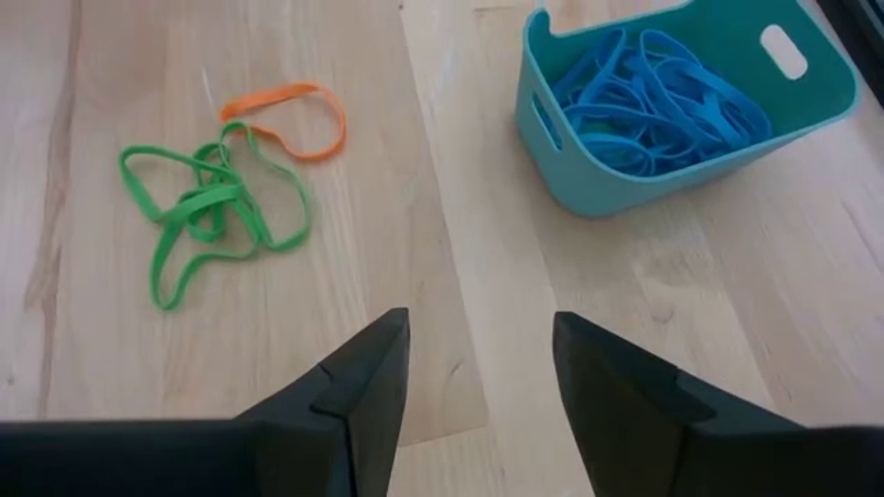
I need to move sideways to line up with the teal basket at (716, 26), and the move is 0.15 m to the right.
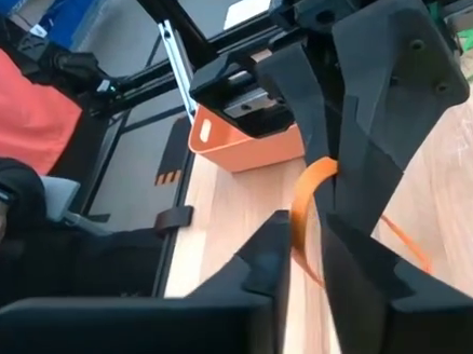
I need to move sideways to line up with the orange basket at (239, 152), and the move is 0.05 m to the left.
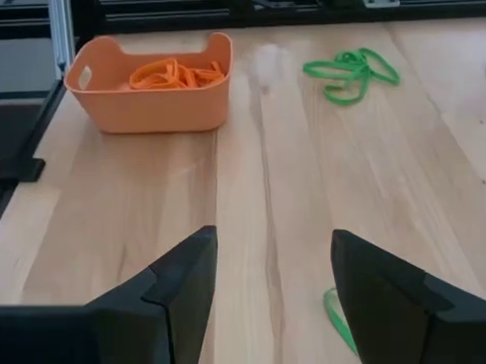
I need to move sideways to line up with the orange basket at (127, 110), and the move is 0.12 m to the left.
